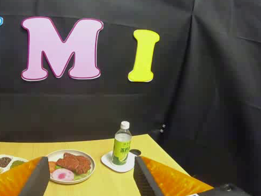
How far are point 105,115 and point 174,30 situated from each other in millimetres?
700

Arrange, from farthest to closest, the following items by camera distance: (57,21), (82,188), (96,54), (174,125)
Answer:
(174,125), (96,54), (57,21), (82,188)

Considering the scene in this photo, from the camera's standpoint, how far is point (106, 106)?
0.917 meters

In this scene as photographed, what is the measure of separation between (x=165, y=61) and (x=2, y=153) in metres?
1.006

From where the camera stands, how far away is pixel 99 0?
70.6 cm

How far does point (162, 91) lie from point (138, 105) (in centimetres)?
19.1

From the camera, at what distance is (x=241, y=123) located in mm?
857

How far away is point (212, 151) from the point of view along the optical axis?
989 millimetres

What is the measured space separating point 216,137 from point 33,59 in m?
1.114

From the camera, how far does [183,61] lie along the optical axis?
107.5 centimetres

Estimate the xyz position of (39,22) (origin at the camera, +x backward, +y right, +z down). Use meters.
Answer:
(-0.618, -0.376, -0.374)

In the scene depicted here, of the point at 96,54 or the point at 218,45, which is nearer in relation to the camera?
the point at 96,54

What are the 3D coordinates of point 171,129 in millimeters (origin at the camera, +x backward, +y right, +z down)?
(-1209, 298, 250)

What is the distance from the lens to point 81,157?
0.621 m

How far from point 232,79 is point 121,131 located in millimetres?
727

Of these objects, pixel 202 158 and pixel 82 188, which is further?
pixel 202 158

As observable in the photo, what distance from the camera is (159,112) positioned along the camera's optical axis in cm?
112.5

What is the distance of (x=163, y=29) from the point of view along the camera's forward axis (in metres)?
0.930

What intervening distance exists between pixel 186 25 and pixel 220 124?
718mm

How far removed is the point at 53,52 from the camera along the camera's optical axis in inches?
27.35

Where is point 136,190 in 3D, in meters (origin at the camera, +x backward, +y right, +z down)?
(-0.518, 0.036, 0.354)

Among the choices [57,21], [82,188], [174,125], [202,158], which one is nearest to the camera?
[82,188]
